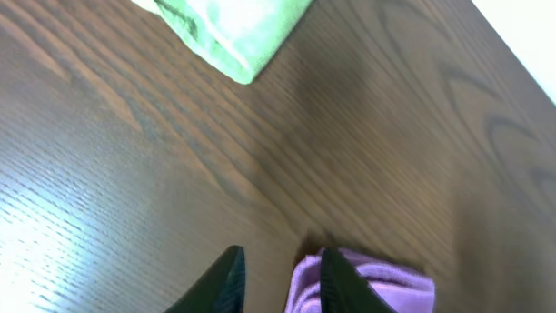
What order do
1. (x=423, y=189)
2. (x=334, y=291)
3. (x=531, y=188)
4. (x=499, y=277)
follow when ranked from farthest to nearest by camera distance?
(x=531, y=188) > (x=499, y=277) > (x=423, y=189) > (x=334, y=291)

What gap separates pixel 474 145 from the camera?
0.343 meters

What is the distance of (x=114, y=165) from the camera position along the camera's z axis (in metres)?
0.215

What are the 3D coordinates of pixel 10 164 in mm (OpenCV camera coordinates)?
(-177, 5, 195)

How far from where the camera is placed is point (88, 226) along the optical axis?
209mm

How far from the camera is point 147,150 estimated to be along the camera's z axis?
223 mm

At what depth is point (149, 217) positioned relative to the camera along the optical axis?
222 mm

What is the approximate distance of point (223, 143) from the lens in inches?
9.55

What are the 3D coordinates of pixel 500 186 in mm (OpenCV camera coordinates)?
(272, 37, 356)

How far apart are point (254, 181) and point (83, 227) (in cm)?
12.9

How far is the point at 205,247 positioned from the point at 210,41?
158mm

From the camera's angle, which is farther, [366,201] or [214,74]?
[366,201]

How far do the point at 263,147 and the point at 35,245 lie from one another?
0.571ft

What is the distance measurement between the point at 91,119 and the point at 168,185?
0.071 m

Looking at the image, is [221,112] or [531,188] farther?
[531,188]

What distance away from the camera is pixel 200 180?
236 mm

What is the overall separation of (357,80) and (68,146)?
0.249 metres

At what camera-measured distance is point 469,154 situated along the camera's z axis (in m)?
0.339

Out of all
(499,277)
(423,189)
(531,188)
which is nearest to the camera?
(423,189)

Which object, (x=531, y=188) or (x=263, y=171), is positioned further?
(x=531, y=188)

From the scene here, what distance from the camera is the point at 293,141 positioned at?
264 millimetres

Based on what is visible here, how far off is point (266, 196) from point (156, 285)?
0.109 metres

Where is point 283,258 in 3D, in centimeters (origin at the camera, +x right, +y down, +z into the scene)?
(0.5, 9.0, 25.9)
